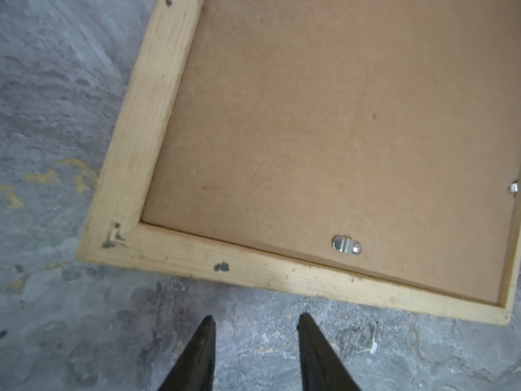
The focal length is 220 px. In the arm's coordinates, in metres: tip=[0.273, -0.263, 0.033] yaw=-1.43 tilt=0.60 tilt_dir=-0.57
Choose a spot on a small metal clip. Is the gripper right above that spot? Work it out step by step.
Small metal clip: at (344, 245)
Going straight down, the gripper lands at: (236, 305)
Error right in the image ≈ 0.060 m
Error up in the image ≈ 0.027 m
Image right, in the arm's axes = (cos(yaw), sin(yaw)) = (cos(-1.43), sin(-1.43)) = (0.140, -0.990)
Image up, in the arm's axes = (-sin(yaw), cos(yaw)) = (0.990, 0.140)
Move = error right × image right + error up × image up = 0.060 × (0.140, -0.990) + 0.027 × (0.990, 0.140) = (0.035, -0.056) m
Goal = tip + move = (0.273, -0.263) + (0.035, -0.056) = (0.308, -0.319) m
Length of the move = √(0.035² + (-0.056)²) = 0.066 m
Lined up (within 0.02 m)? 0.066 ≥ 0.02, so no
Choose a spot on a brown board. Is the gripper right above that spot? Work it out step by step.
Brown board: at (350, 118)
Going straight down, the gripper lands at: (236, 305)
Error right in the image ≈ 0.065 m
Error up in the image ≈ 0.095 m
Image right, in the arm's axes = (cos(yaw), sin(yaw)) = (cos(-1.43), sin(-1.43)) = (0.140, -0.990)
Image up, in the arm's axes = (-sin(yaw), cos(yaw)) = (0.990, 0.140)
Move = error right × image right + error up × image up = 0.065 × (0.140, -0.990) + 0.095 × (0.990, 0.140) = (0.103, -0.051) m
Goal = tip + move = (0.273, -0.263) + (0.103, -0.051) = (0.376, -0.314) m
Length of the move = √(0.103² + (-0.051)²) = 0.115 m
Lined up (within 0.02 m)? 0.115 ≥ 0.02, so no
